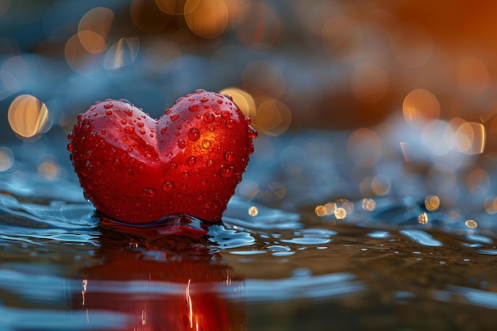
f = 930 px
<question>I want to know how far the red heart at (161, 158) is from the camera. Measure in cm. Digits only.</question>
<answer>20.7</answer>
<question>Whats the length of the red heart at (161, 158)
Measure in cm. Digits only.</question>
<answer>4.0</answer>
